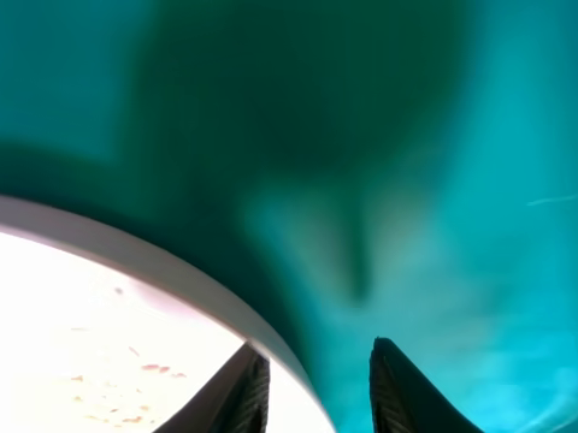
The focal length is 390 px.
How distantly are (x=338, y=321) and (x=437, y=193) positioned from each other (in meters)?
0.047

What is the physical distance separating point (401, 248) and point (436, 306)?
2.3cm

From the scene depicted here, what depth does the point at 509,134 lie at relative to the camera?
0.082 metres

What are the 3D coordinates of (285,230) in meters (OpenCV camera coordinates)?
(-0.001, 0.003, 0.098)

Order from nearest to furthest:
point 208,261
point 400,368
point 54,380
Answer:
point 400,368 < point 208,261 < point 54,380

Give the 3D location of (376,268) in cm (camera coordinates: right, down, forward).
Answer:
(2.3, 1.4, 10.2)

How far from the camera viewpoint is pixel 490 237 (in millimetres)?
96

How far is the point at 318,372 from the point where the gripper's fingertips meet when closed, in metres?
0.031

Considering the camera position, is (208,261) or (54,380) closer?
(208,261)

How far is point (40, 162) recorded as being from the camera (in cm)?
9.2

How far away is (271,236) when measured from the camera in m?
0.099

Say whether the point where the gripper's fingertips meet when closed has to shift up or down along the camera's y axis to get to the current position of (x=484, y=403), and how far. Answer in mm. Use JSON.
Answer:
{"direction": "down", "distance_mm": 30}

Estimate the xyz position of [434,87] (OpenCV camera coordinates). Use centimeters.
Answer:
(3.0, -2.7, 7.9)

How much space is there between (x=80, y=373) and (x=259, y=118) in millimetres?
97

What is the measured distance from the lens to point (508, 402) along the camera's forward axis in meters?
0.128

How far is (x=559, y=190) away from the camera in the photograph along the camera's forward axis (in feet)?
0.291

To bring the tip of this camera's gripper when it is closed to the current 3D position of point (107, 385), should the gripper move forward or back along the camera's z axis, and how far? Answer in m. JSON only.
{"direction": "forward", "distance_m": 0.029}

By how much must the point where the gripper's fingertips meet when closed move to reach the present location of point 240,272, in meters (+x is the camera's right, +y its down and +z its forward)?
(-0.020, -0.020, 0.011)

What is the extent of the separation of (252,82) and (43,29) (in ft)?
0.132

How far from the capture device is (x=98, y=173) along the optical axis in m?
0.092

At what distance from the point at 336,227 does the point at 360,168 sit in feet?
0.054

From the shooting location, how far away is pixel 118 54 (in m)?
0.079

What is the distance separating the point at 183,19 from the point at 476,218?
3.09 inches

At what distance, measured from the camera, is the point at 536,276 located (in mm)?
101

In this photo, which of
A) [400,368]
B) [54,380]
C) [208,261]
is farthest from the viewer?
[54,380]

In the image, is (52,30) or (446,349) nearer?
(52,30)

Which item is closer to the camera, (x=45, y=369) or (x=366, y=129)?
(x=366, y=129)
